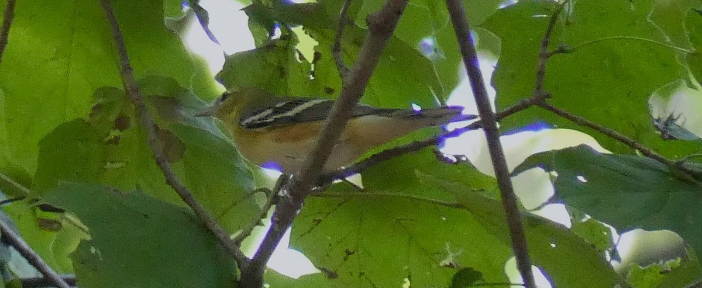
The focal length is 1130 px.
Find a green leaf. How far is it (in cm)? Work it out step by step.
Position in the image: (134, 159)
Edges: (46, 136), (250, 174)
Size in the image = √((250 − 46)² + (174 − 136)²) = 208 px
Actual size ≈ 9.3 cm
Depth = focal length × actual size / size in the image = 1130 × 9.3 / 208 = 50.5 cm
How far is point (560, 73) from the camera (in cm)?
49.0
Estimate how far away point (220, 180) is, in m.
0.506
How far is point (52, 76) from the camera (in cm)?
50.1
